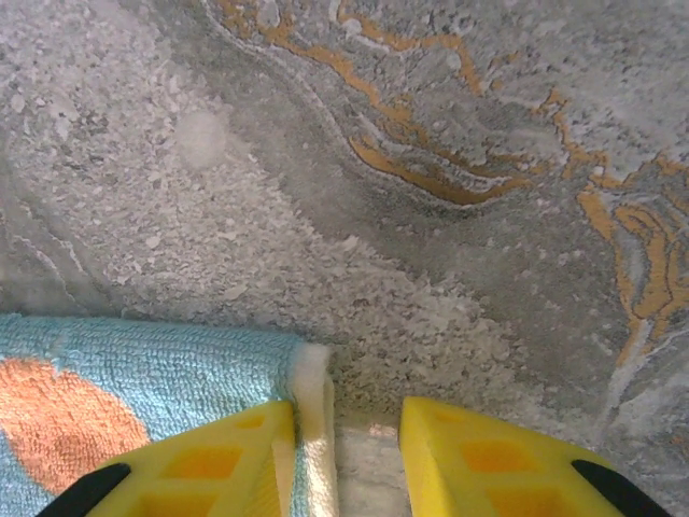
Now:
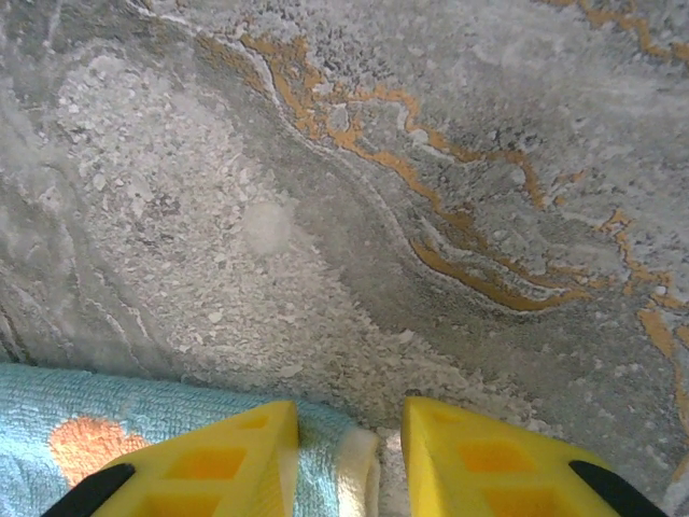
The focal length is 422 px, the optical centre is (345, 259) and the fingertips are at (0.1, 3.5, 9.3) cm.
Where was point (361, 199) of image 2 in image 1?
[296, 99]
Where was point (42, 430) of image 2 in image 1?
out of view
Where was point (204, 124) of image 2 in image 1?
[127, 30]
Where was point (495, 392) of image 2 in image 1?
[443, 294]
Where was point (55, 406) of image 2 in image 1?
out of view
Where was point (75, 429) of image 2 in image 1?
[3, 372]
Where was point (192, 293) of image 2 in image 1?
[127, 218]
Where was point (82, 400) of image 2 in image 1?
[9, 340]
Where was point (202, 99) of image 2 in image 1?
[124, 2]
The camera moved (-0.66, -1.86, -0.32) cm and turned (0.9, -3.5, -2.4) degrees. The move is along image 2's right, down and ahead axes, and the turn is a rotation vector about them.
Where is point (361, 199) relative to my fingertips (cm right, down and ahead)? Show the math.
In image 1: (296, 99)
Lens distortion: small
Without the rotation = (296, 99) rotated by (-0.9, 3.5, 2.4) degrees = (329, 106)
Parallax in y = 106 - 199 = -93 px
Pixels from centre = 106 - 259 = -153 px
Depth = (focal length * move down - pixels from centre * move ahead) / parallax = (422 * (-1.86) - (-153) * (-0.32)) / (-93) = (-784.92 - 48.96) / (-93) = -833.88 / (-93) = 9.0 cm
Right of the camera = (x - centre x) * depth / focal length = (361 - 345) * 9.0 / 422 = 0.3 cm
Down from the camera = (y - centre y) * depth / focal length = (199 - 259) * 9.0 / 422 = -1.3 cm
Offset = (right, down, depth) - fingertips = (0.3, -1.3, 9.0) - (0.1, 3.5, 9.3) = (0.2, -4.8, -0.3) cm
Between the fingers? no
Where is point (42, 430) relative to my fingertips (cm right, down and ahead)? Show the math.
In image 1: out of view, so can't triangulate
Estimated depth: about 11.0 cm
Right of the camera = (x - centre x) * depth / focal length = (42 - 345) * 11.0 / 422 = -7.9 cm
Down from the camera = (y - centre y) * depth / focal length = (430 - 259) * 11.0 / 422 = 4.5 cm
Offset = (right, down, depth) - fingertips = (-7.9, 4.5, 11.0) - (0.1, 3.5, 9.3) = (-8.0, 1.0, 1.7) cm
Between the fingers? no
